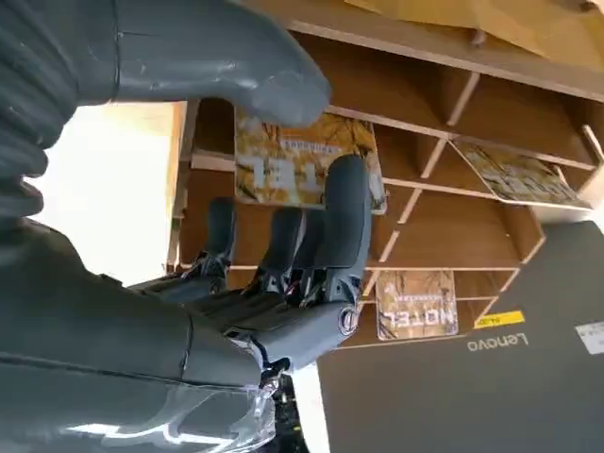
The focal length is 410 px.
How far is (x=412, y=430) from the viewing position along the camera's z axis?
35.0cm

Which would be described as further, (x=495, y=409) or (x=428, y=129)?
(x=495, y=409)

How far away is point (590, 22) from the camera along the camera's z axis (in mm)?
193

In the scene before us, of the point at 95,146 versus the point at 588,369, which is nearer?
the point at 95,146

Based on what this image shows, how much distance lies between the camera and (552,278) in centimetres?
42.8

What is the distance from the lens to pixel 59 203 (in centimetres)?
31.8

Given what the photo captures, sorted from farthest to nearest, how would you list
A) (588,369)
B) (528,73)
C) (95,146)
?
(588,369), (95,146), (528,73)

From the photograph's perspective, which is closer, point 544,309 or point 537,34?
point 537,34

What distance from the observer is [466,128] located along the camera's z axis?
0.17m

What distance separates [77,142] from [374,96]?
0.20 meters

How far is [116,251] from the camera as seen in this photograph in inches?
15.94

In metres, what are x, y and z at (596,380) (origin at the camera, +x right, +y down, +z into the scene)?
(0.273, 0.143, 0.360)

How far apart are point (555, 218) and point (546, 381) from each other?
0.20 m

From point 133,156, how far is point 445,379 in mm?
327

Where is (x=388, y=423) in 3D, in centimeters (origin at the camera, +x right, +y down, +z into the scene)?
(7.7, 17.4, 35.6)

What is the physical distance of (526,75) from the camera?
154mm

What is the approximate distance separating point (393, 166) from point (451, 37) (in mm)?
54

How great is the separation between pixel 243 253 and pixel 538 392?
1.075 feet

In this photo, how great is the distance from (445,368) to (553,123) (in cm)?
26.0

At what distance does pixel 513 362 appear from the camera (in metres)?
0.38

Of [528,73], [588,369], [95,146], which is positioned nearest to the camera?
[528,73]

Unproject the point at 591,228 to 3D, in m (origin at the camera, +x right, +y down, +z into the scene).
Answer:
(0.346, 0.003, 0.468)

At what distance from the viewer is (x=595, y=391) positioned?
13.95 inches
